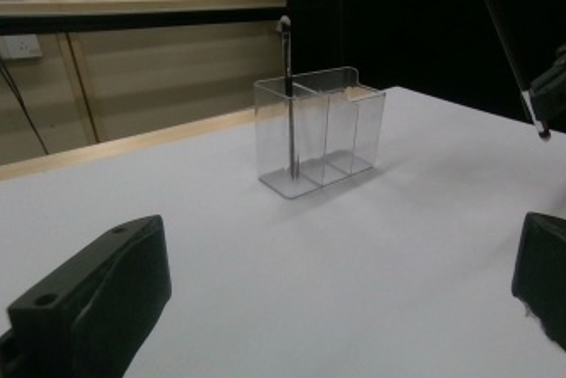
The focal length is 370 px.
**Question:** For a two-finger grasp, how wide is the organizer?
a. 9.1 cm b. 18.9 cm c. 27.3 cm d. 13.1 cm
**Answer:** d

